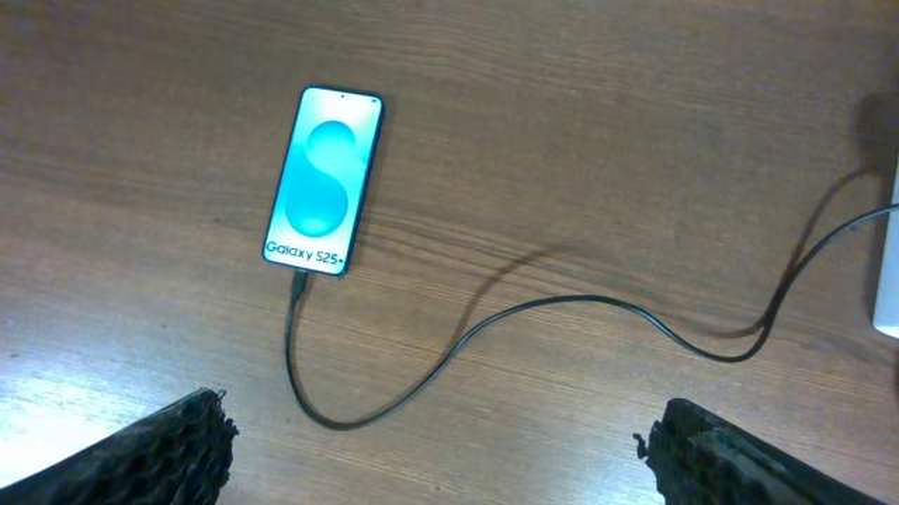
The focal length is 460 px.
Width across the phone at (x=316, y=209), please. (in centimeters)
It measures about 7.6 centimeters.
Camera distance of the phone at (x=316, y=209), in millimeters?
Maybe 384 millimeters.
